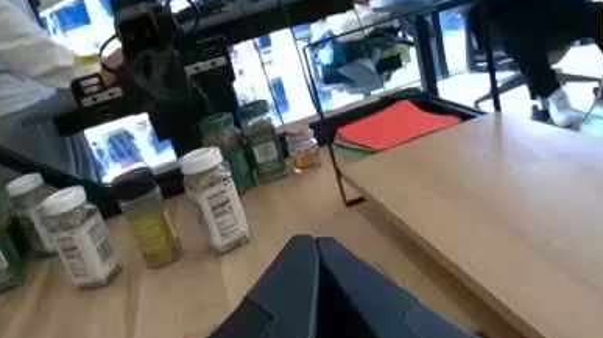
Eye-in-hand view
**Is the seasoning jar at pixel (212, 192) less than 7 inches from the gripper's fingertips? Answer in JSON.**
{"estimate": false}

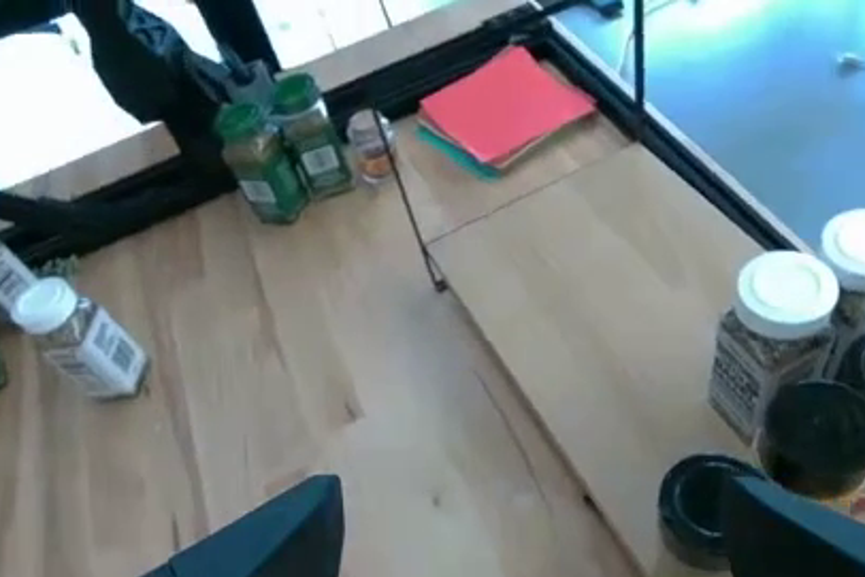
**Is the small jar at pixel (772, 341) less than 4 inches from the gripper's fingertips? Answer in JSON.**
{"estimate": false}

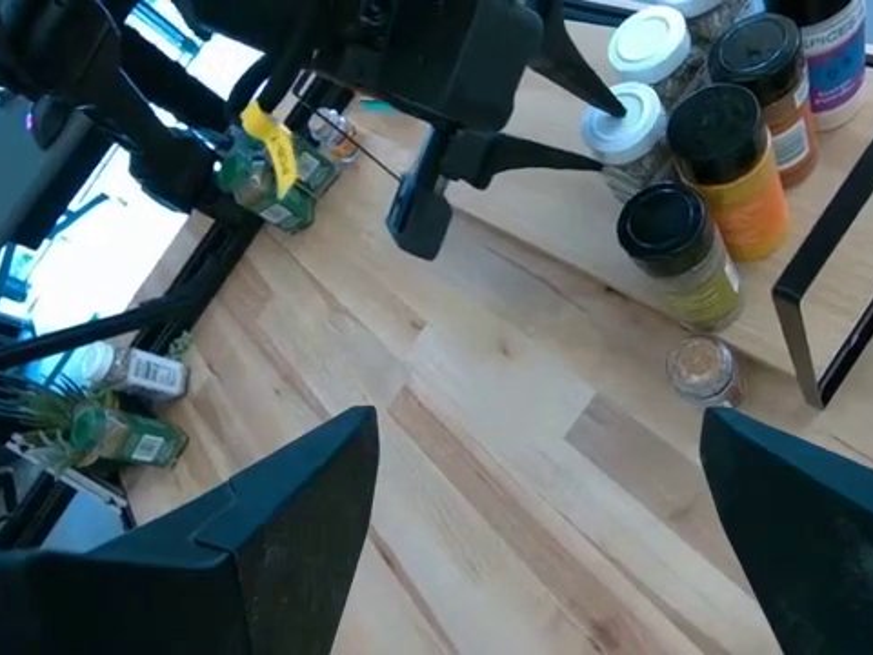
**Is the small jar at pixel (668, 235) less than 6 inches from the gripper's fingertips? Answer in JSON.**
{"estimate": false}

